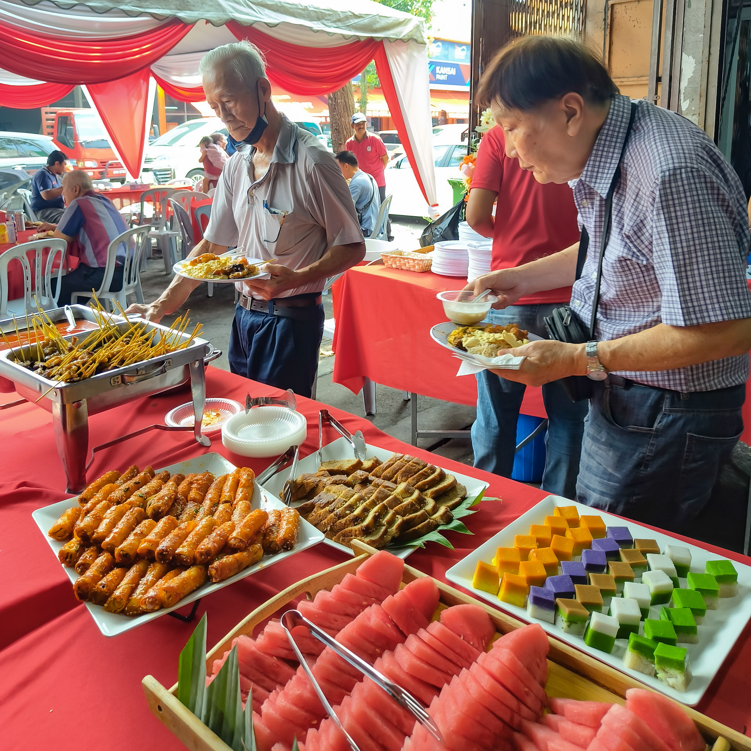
- I need the width of the navy blue trousers located at <277, 348>.
- Close to 0.31 m.
- How far apart, point to point, are the metal serving tong located at <343, 433> and the navy blue trousers located at <277, 348>?
- It comes to 0.97 m.
